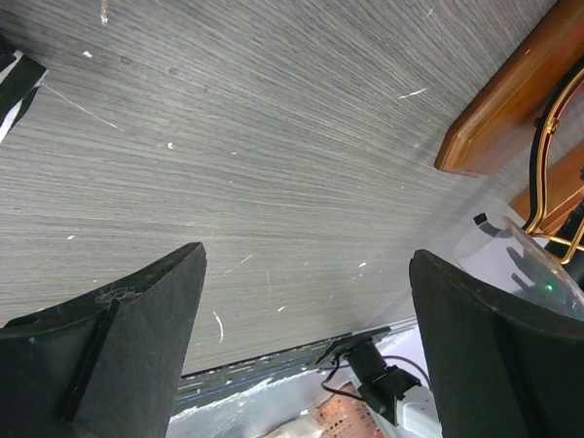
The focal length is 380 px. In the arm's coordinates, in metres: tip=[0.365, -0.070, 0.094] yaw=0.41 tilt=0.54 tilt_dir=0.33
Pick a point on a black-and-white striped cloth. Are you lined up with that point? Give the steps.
Black-and-white striped cloth: pixel (22, 75)
Going straight down, the gripper lands at: (222, 125)
Error right in the image ≈ -0.063 m
Error up in the image ≈ 0.056 m
Image right, in the arm's axes = (cos(yaw), sin(yaw)) = (cos(0.41), sin(0.41)) = (0.917, 0.399)
Image up, in the arm's axes = (-sin(yaw), cos(yaw)) = (-0.399, 0.917)
Move = error right × image right + error up × image up = -0.063 × (0.917, 0.399) + 0.056 × (-0.399, 0.917) = (-0.080, 0.026) m
Goal = tip + move = (0.365, -0.070) + (-0.080, 0.026) = (0.285, -0.044) m
Length of the move = √((-0.080)² + 0.026²) = 0.084 m
Lined up (within 0.02 m)? 0.084 ≥ 0.02, so no
